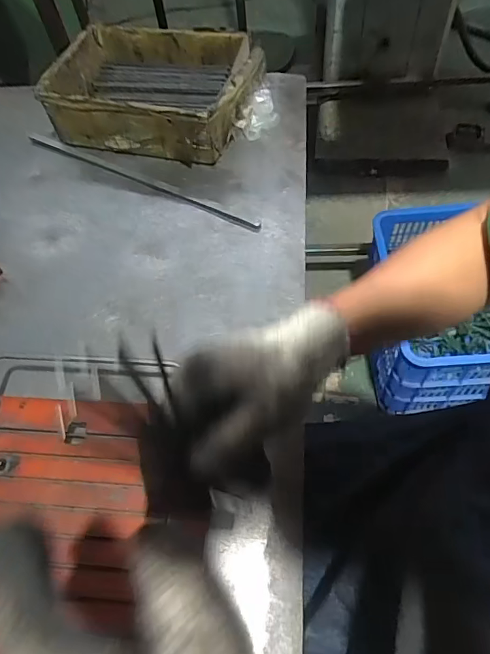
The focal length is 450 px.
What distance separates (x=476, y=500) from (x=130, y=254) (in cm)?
41.2

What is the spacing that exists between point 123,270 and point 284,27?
2.13m

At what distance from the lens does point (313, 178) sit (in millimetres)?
1564

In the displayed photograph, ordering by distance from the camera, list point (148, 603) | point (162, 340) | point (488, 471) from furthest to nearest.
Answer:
1. point (162, 340)
2. point (488, 471)
3. point (148, 603)

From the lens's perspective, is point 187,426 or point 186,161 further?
point 186,161

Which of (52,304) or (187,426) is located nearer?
(187,426)

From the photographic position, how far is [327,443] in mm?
478

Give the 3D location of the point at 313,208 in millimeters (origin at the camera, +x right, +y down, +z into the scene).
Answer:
(224, -390, 1481)

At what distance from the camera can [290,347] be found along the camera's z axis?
0.26 meters

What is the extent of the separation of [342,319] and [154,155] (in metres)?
0.41

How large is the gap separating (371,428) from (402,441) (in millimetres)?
40

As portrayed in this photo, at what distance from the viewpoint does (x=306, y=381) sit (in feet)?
0.85

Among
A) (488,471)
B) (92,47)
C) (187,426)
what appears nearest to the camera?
(187,426)

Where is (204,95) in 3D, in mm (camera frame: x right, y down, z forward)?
(-55, -316, 618)

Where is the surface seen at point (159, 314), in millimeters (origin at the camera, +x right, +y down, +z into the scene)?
(-88, -13, 467)

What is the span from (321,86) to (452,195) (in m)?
0.60

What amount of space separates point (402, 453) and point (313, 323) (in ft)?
0.76

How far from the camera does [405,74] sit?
154.5cm

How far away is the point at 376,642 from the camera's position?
35.3 centimetres

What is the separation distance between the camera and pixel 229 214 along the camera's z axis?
52.7cm

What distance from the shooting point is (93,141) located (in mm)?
599

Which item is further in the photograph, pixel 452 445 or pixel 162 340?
pixel 162 340

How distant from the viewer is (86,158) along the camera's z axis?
0.60m
